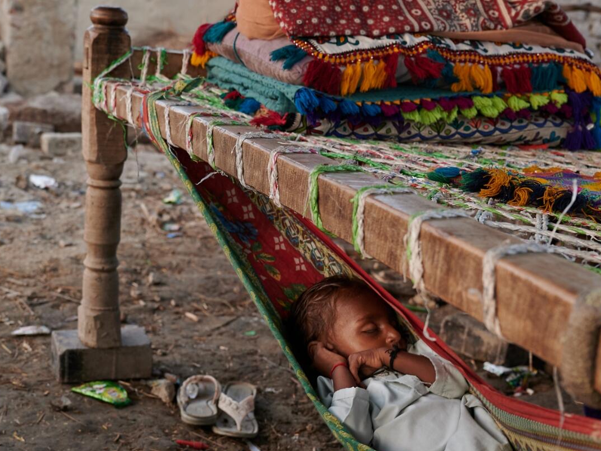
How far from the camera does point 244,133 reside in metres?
2.11

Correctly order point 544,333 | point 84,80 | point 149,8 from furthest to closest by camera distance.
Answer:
point 149,8, point 84,80, point 544,333

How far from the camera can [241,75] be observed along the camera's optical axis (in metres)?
2.77

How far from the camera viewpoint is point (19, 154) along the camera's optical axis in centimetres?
654

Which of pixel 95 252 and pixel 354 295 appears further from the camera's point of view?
pixel 95 252

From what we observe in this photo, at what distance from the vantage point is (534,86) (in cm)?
284

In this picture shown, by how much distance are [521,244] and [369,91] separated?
1455 millimetres

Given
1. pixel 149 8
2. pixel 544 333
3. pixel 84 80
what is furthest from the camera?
pixel 149 8

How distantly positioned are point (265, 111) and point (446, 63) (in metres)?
0.62

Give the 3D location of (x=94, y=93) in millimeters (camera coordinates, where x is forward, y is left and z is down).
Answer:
(2995, 755, -484)

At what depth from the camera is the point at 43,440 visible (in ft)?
8.69

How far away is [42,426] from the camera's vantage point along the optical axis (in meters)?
2.74

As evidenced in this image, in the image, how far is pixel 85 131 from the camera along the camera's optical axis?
312 cm

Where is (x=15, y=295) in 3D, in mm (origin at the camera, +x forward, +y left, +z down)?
(3894, 1388, 338)

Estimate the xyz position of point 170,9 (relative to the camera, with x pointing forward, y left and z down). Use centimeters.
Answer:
(1029, 162, -267)

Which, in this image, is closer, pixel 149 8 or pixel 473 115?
pixel 473 115

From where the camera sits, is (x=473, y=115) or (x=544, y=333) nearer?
(x=544, y=333)

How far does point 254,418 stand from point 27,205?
122 inches

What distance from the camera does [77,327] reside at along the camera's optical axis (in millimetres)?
3321

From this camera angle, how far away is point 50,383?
10.1 feet

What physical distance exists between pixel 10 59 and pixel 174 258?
453 centimetres

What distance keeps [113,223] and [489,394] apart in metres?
1.71

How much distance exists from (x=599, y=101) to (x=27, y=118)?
5.57 metres
